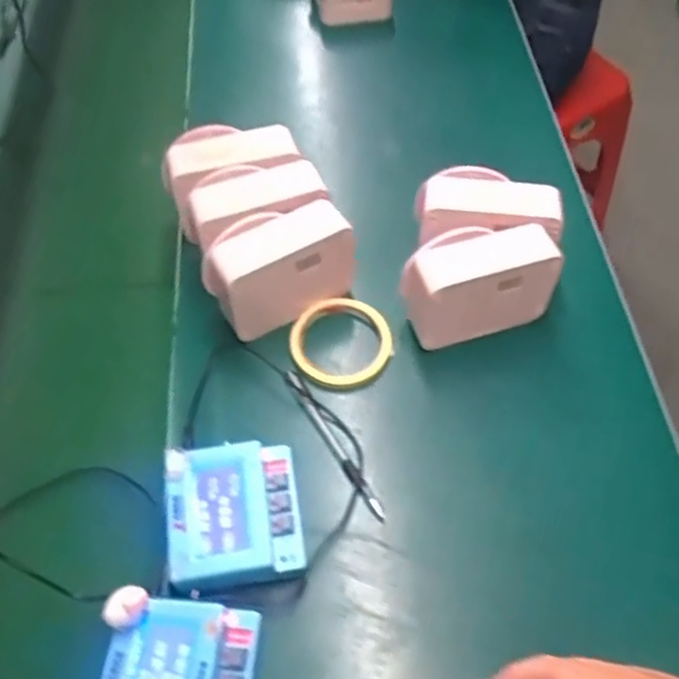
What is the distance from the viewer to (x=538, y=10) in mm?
1102

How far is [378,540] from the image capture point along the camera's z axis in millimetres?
560

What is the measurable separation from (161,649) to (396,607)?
0.176 meters

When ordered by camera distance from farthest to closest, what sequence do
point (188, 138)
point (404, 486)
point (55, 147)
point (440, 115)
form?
1. point (440, 115)
2. point (55, 147)
3. point (188, 138)
4. point (404, 486)

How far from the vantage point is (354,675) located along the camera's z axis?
51.1 centimetres

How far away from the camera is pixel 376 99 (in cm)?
102.6

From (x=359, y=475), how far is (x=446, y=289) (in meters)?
0.173

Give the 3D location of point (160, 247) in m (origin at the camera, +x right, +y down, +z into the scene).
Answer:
(-0.212, -0.109, 0.821)

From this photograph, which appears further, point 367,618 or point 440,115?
point 440,115

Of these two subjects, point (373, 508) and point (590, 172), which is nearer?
point (373, 508)

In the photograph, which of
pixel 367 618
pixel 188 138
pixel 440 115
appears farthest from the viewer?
pixel 440 115

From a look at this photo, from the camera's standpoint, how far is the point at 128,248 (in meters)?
0.805

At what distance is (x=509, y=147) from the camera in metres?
1.052

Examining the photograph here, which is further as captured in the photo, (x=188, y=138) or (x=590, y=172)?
(x=590, y=172)

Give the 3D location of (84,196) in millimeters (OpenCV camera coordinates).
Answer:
(-287, -161, 777)

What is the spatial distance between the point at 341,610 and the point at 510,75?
74.8cm

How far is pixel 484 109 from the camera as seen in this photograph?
1.004 metres

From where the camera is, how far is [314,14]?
94.3 cm

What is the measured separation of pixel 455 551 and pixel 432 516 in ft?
0.110

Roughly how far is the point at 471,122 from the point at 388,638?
0.758 m

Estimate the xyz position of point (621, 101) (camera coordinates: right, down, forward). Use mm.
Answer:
(537, -453, 1314)

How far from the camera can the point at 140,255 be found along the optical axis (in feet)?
2.661

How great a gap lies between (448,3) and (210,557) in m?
0.767
